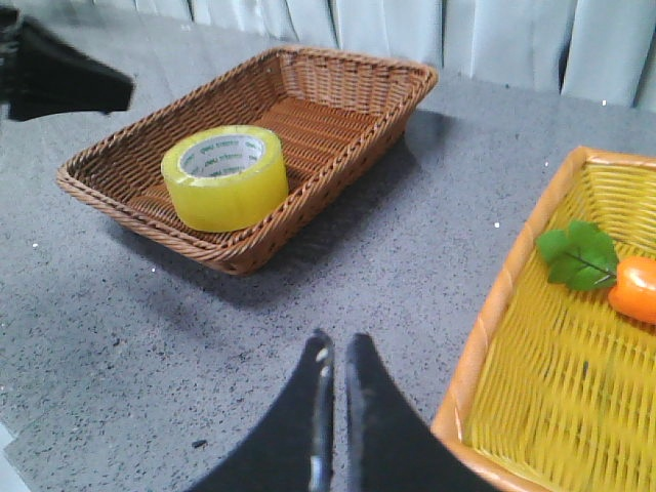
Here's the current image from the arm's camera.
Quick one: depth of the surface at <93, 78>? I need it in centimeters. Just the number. 31.8
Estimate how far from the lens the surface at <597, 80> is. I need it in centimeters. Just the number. 56.6
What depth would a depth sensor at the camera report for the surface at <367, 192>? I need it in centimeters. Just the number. 49.7
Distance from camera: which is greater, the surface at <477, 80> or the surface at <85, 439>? surface at <477, 80>
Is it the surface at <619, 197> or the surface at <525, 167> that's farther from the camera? surface at <525, 167>
